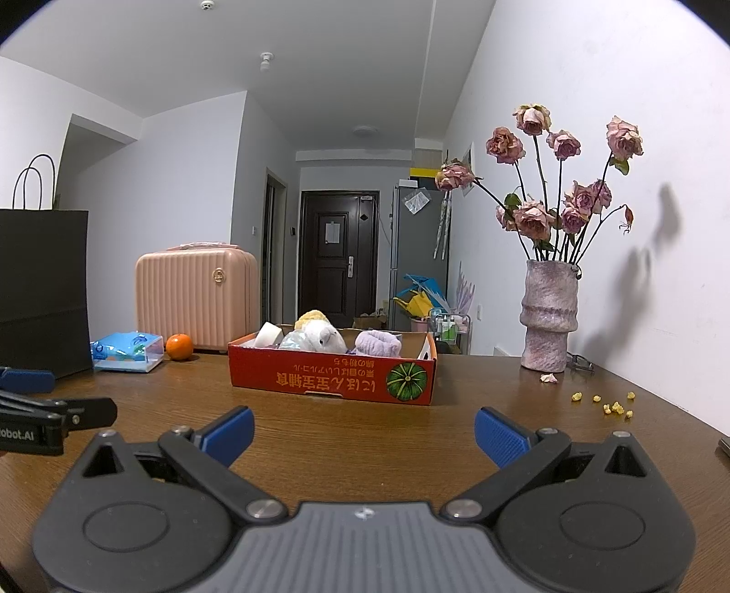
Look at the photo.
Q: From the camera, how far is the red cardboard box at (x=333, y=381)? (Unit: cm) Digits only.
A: 50.7
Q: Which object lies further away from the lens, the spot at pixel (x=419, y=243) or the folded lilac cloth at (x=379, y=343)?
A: spot at pixel (x=419, y=243)
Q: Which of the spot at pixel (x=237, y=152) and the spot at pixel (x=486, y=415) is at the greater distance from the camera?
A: spot at pixel (x=237, y=152)
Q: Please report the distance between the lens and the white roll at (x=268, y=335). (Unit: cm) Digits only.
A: 56.8
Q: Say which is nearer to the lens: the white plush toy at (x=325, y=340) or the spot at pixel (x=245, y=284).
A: white plush toy at (x=325, y=340)
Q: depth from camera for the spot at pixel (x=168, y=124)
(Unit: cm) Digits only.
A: 265.2
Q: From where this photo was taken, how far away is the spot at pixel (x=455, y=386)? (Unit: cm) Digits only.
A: 58.7
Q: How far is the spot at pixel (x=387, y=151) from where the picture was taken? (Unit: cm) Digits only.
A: 440.9
